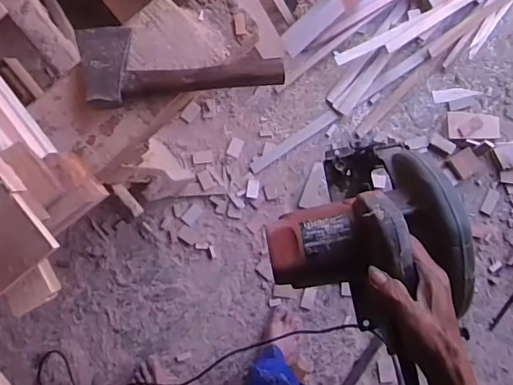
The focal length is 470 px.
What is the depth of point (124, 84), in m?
0.652
